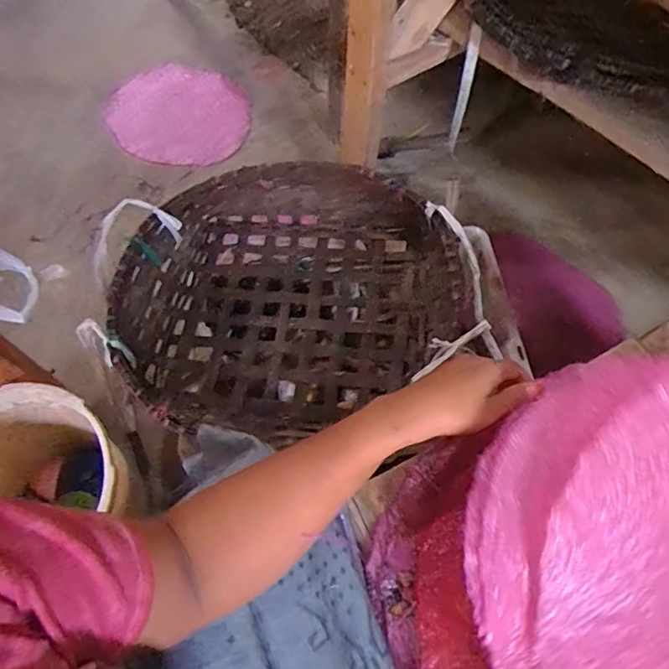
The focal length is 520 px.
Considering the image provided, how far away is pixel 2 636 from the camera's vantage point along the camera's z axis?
0.225 metres

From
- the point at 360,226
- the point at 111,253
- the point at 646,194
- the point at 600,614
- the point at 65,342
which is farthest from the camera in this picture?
the point at 646,194

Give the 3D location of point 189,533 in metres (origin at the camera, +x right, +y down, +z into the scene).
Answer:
(-0.110, 0.152, 0.400)

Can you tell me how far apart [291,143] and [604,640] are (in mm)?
1142

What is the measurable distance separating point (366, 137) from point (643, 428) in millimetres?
690

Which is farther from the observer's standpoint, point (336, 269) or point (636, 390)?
point (336, 269)

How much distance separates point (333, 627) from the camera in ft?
1.359

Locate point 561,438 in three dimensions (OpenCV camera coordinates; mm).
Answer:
(165, 76, 381)

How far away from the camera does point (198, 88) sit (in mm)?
1238

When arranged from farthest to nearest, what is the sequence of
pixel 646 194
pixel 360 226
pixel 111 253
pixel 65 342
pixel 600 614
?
pixel 646 194 > pixel 65 342 > pixel 360 226 > pixel 111 253 > pixel 600 614

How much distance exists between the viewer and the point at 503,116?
3.750ft

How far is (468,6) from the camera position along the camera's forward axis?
77.6 centimetres

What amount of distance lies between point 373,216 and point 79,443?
1.790ft

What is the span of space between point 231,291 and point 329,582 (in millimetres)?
467

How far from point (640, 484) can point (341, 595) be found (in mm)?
241

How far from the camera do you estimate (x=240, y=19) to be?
1.504 m

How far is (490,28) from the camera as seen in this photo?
0.751 metres

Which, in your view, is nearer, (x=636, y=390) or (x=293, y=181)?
(x=636, y=390)

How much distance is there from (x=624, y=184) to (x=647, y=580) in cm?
96.8

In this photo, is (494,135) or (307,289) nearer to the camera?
(307,289)

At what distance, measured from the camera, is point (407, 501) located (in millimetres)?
477

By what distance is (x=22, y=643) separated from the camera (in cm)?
23.3

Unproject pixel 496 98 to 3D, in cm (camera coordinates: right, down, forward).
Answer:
(34.7, -50.5, 112.2)
